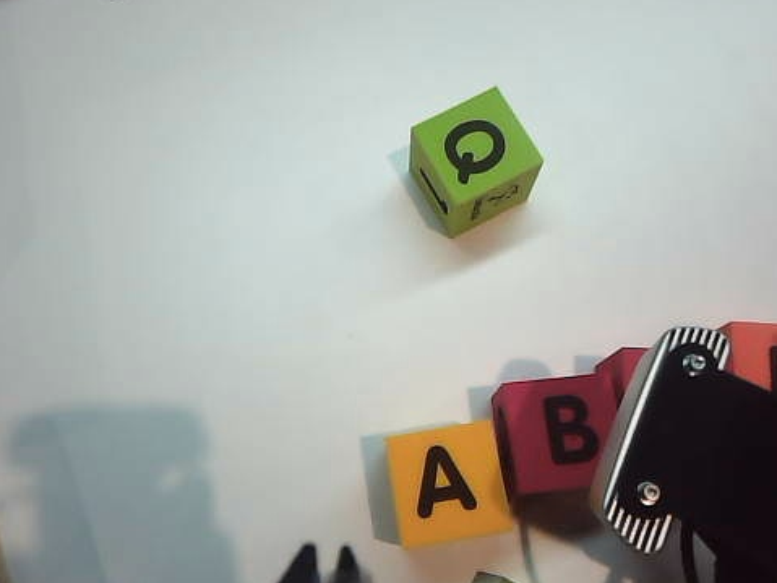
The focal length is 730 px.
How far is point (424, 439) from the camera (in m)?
0.338
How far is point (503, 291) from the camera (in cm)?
40.9
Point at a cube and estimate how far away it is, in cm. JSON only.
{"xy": [553, 423], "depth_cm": 33.9}
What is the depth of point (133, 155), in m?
0.436
